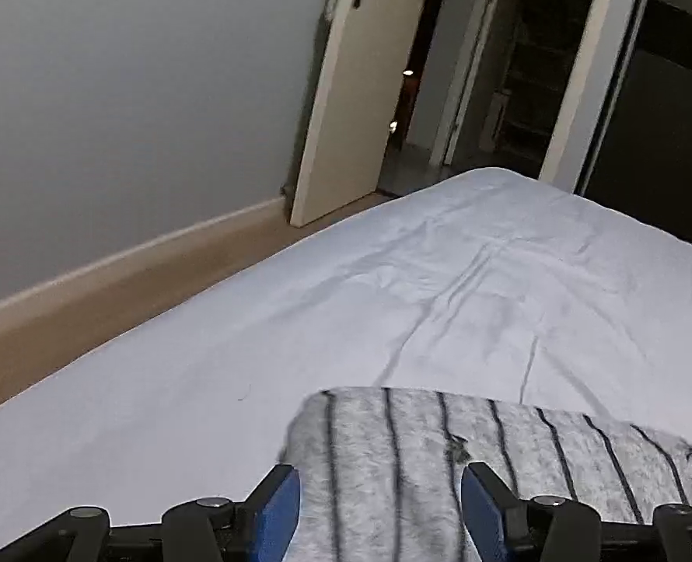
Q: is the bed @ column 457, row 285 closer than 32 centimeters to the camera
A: Nope
